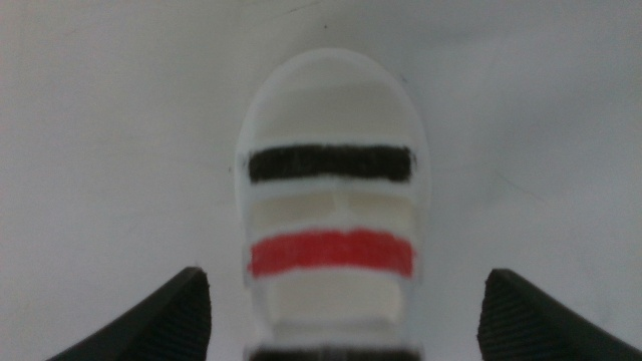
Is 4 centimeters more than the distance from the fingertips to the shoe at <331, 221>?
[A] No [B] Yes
[B]
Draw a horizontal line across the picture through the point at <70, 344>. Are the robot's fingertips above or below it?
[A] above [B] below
[A]
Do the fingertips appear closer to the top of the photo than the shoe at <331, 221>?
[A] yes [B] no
[B]
